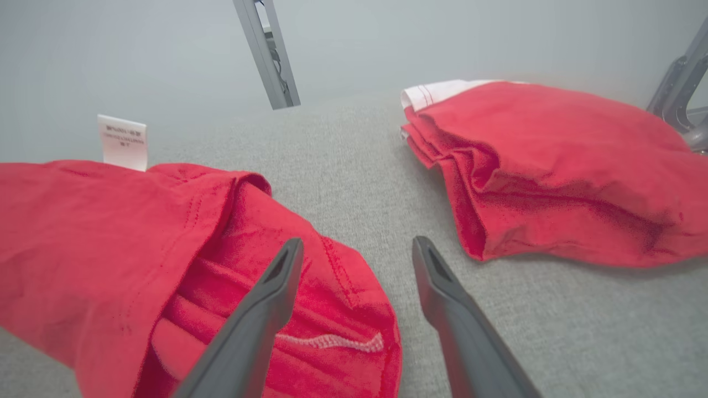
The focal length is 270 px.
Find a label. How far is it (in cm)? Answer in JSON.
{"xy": [124, 133], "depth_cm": 15.6}
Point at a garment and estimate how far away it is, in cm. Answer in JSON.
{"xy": [139, 249], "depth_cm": 13.3}
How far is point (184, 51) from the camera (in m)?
0.54
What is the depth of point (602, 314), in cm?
12.1
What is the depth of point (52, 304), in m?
0.12
